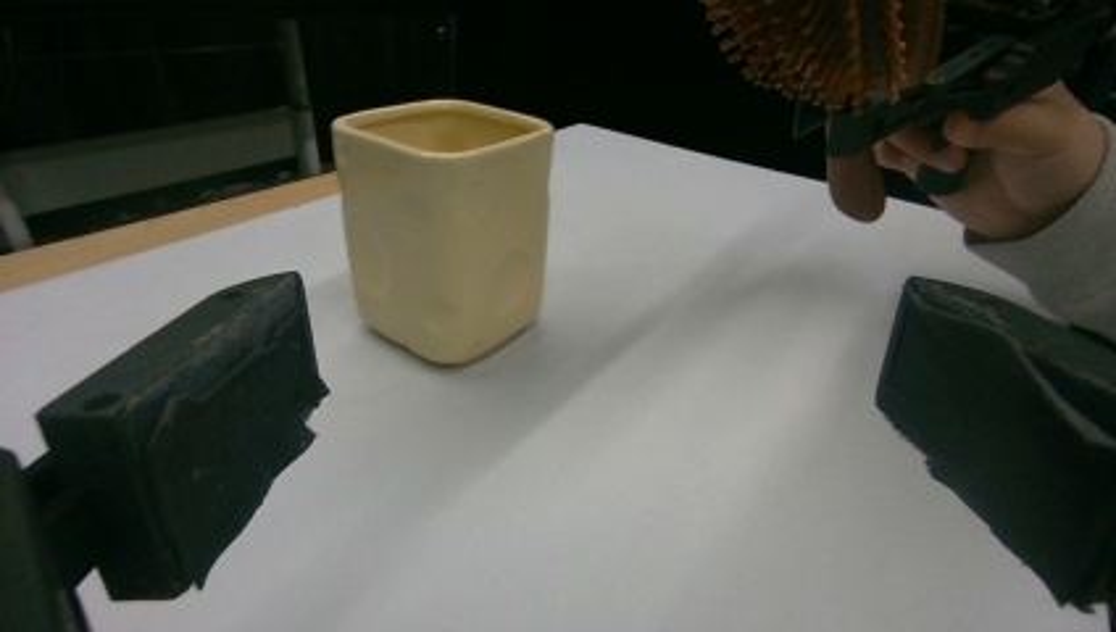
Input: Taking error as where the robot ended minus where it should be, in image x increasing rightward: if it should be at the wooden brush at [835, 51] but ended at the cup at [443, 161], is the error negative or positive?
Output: Negative
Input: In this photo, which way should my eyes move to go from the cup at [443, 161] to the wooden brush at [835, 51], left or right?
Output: Right
